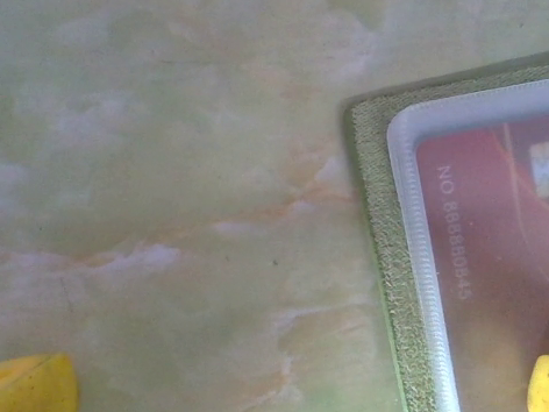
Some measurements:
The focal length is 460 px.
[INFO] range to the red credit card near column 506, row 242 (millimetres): 98
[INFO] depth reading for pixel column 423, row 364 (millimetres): 98
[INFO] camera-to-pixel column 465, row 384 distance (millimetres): 98
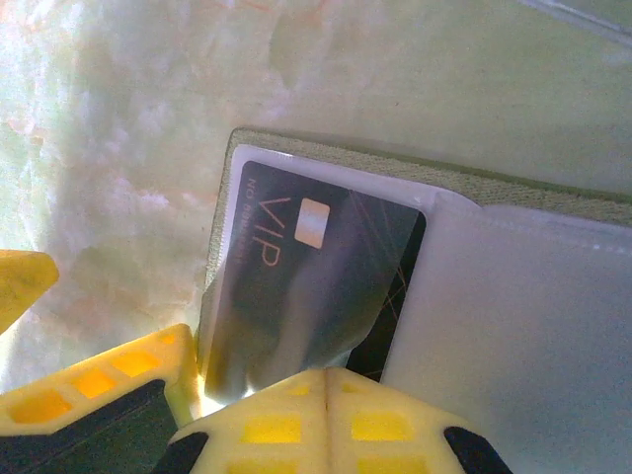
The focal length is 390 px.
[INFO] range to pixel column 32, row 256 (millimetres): 170
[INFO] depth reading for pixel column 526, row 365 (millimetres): 76
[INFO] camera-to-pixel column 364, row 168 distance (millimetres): 91
